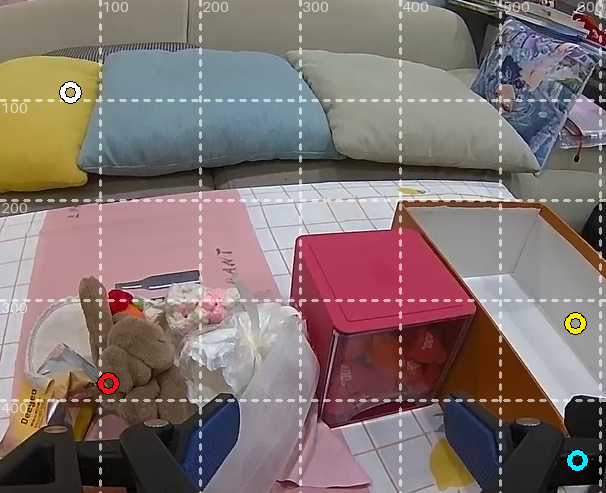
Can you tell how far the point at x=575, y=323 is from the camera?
~18.6 inches
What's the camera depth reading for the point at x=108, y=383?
~10.7 inches
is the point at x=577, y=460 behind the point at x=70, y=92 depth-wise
No
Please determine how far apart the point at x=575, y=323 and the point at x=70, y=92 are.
~34.0 inches
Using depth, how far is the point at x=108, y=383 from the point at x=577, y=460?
~10.8 inches
